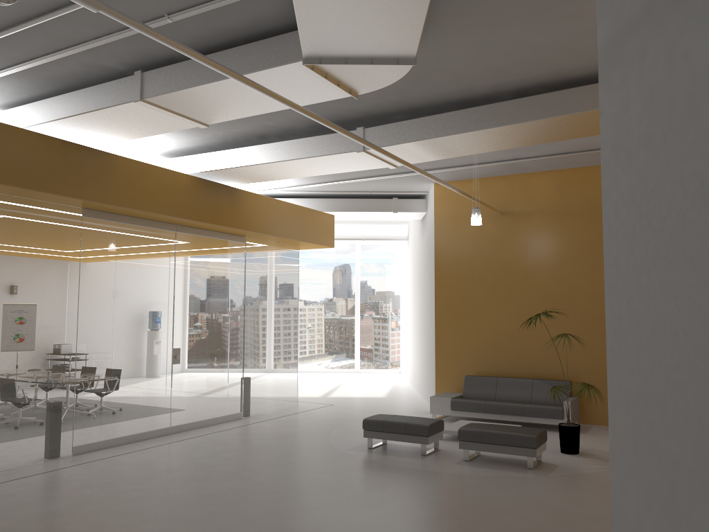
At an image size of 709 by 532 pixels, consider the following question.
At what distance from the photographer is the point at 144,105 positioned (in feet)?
21.7

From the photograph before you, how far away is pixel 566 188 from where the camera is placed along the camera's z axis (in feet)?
36.2

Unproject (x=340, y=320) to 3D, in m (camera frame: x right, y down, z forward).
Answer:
(-0.46, 1.78, 20.10)

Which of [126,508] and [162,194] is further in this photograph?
[162,194]

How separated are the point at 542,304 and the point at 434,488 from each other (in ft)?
17.8

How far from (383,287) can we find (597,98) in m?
13.9

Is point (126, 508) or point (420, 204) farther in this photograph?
point (420, 204)

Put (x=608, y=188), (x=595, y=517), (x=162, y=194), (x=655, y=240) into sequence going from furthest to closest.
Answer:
1. (x=162, y=194)
2. (x=595, y=517)
3. (x=608, y=188)
4. (x=655, y=240)

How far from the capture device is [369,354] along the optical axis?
65.7 feet

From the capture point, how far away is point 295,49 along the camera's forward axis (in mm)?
5515

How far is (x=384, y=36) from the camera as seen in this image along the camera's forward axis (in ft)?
16.4

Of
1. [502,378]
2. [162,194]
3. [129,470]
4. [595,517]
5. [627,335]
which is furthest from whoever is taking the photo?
[502,378]

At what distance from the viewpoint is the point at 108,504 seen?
19.6 ft

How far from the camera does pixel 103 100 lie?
22.3 feet

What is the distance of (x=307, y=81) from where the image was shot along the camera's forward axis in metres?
5.96

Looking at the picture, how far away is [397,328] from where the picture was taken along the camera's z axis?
20.1 metres

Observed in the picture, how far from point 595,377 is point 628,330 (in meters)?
7.45

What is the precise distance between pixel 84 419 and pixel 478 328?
6927mm

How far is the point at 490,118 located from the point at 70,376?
247 inches

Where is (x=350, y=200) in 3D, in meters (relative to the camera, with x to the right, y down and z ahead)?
(-0.08, -1.43, 13.43)

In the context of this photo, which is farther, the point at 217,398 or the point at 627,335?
the point at 217,398

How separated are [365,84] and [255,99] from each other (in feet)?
4.04

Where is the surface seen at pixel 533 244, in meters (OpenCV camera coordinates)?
(3.28, -0.40, 11.24)
